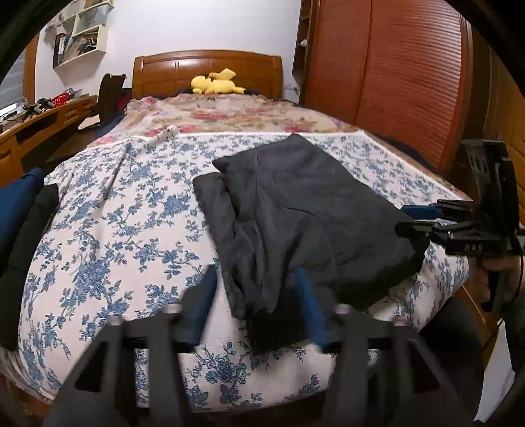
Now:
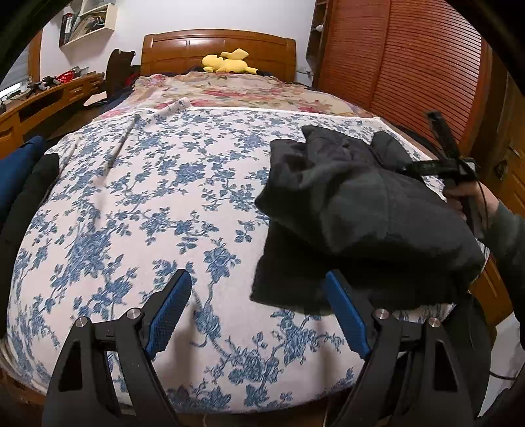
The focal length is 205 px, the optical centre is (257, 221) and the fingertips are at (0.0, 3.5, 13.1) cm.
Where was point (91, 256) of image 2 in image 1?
[94, 281]
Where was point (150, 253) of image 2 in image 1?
[142, 278]
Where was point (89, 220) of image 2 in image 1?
[90, 250]
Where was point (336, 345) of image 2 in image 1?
[298, 354]
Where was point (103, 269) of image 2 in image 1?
[105, 292]
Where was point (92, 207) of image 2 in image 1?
[92, 238]
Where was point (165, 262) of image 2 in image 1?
[155, 286]
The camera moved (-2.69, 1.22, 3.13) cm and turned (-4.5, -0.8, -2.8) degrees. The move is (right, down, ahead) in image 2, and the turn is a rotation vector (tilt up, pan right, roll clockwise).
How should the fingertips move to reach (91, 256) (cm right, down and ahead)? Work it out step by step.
Same point in image 1: (94, 281)
Lens distortion: too large to triangulate
Estimated depth ≈ 13.1 cm
Right of the camera ≈ -14.4 cm
Down from the camera ≈ 3.0 cm
From the fingertips = (right, down, depth) − fingertips = (-14.4, 3.0, 13.1) − (0.0, 3.5, 13.1) = (-14.4, -0.5, 0.0) cm
If I closed now, would that point be between the fingertips? no
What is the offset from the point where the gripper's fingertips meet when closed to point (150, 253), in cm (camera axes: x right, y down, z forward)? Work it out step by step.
Same point in image 1: (142, 278)
Lens distortion: too large to triangulate
Estimated depth ≈ 15.6 cm
Right of the camera ≈ -9.2 cm
Down from the camera ≈ 2.7 cm
From the fingertips = (right, down, depth) − fingertips = (-9.2, 2.7, 15.6) − (0.0, 3.5, 13.1) = (-9.2, -0.8, 2.5) cm
If I closed now, would that point be between the fingertips? no
